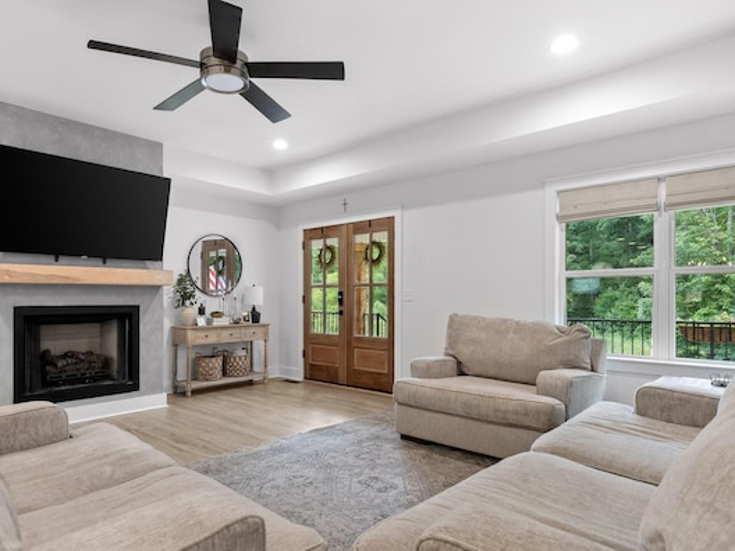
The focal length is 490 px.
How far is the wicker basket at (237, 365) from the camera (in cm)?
577.3
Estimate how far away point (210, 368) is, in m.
5.492
